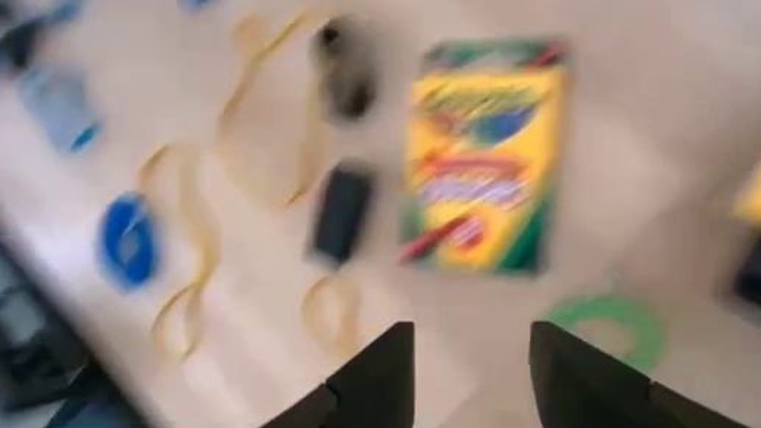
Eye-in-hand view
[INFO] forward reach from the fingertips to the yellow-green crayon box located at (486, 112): 15.1 centimeters
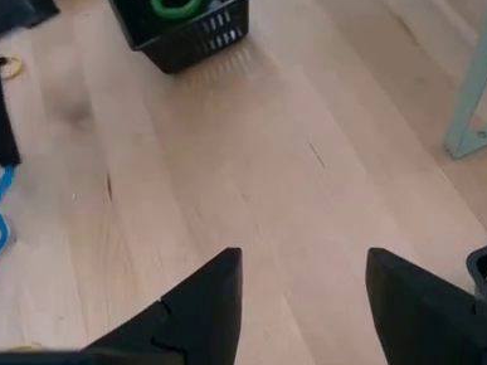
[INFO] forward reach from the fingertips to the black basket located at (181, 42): 27.7 centimeters
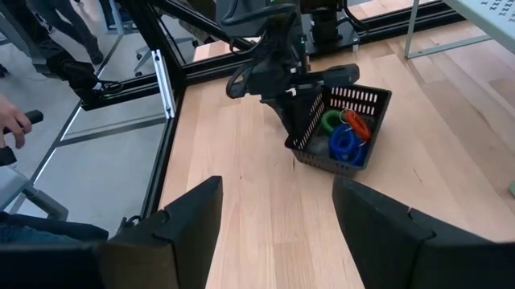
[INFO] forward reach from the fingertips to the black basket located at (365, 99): 32.1 centimeters
